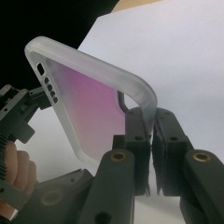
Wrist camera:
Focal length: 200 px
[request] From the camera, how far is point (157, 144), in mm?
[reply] 89
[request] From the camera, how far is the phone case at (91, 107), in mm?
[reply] 172
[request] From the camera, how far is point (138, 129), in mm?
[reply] 87
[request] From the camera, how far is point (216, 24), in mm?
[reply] 271
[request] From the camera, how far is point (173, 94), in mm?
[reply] 261
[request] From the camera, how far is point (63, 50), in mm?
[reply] 115
